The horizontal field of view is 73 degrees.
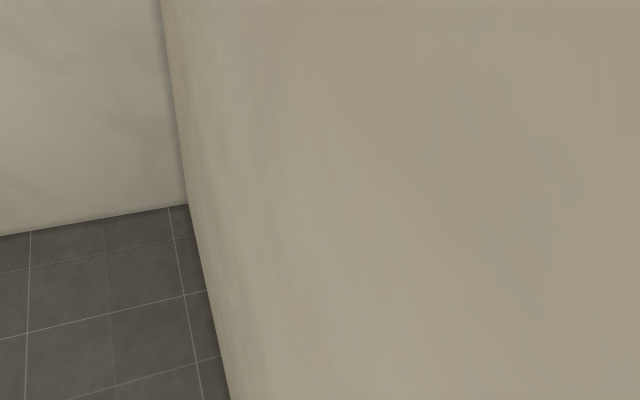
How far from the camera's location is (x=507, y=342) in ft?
0.39

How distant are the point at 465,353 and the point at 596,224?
68 millimetres

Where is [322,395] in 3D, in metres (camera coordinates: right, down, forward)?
(0.002, 0.146, 0.322)

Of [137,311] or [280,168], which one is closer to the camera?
[280,168]

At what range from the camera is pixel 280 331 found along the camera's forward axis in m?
0.44

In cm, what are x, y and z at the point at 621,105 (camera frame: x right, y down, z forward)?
(5.5, -1.7, 7.9)

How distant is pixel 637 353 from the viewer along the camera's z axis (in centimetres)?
8.4

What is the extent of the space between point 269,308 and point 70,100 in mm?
1434

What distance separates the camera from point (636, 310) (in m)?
0.08

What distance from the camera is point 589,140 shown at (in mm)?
86

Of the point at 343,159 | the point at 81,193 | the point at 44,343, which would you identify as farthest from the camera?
the point at 81,193

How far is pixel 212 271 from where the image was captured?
131.5cm

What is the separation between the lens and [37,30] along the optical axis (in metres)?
1.32

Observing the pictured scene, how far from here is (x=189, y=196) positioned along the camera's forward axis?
191.2 centimetres

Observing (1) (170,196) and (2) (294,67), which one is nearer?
(2) (294,67)

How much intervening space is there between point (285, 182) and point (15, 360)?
185.4cm

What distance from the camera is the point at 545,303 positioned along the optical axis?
0.10m

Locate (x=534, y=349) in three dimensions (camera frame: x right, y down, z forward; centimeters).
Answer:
(5.5, 3.8, 11.0)

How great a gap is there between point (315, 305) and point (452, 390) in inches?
6.06

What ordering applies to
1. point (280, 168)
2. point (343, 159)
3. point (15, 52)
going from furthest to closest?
1. point (15, 52)
2. point (280, 168)
3. point (343, 159)

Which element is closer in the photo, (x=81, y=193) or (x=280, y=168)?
(x=280, y=168)

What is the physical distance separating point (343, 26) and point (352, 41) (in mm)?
10

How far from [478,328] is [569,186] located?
5.7cm
